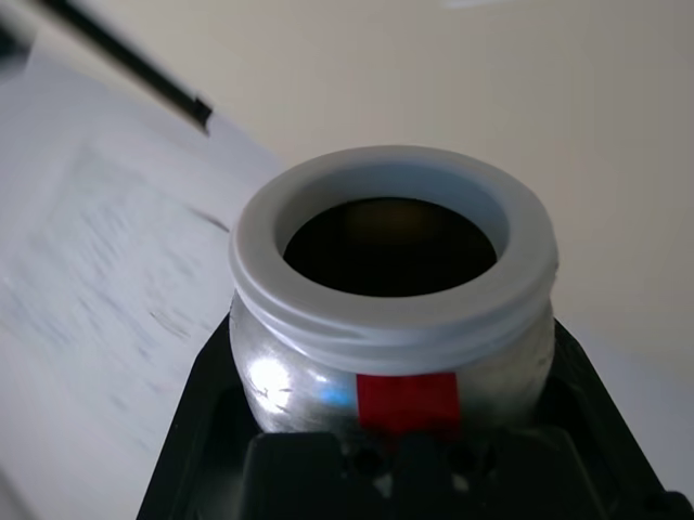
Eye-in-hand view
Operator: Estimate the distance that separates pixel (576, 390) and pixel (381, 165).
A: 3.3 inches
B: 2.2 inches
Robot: B
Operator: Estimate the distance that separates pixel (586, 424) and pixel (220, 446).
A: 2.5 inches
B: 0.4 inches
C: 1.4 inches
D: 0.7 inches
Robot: A
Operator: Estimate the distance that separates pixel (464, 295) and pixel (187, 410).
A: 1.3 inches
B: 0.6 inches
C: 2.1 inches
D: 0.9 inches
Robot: C
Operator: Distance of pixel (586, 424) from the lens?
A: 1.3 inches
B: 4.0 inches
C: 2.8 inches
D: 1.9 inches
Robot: C
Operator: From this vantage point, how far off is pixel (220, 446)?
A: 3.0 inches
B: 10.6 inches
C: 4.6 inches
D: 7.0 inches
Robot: A
